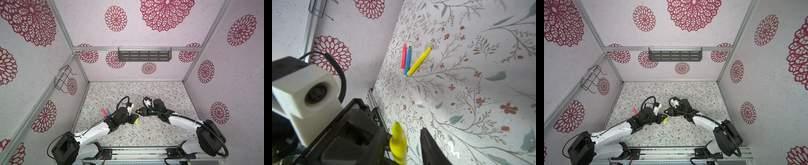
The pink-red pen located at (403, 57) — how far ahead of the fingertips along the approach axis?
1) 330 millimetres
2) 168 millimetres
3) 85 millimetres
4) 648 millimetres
1)
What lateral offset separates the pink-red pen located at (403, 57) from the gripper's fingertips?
7 millimetres to the right
